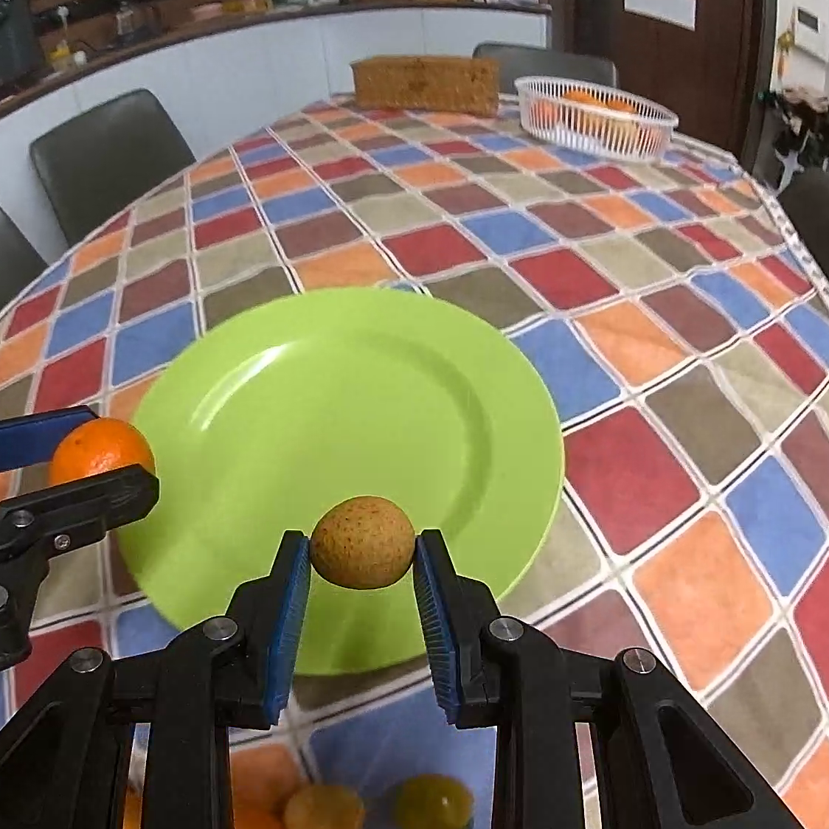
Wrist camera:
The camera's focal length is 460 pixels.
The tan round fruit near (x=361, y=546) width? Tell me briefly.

The real-world width of the tan round fruit near (x=361, y=546) is close to 2.6 cm.

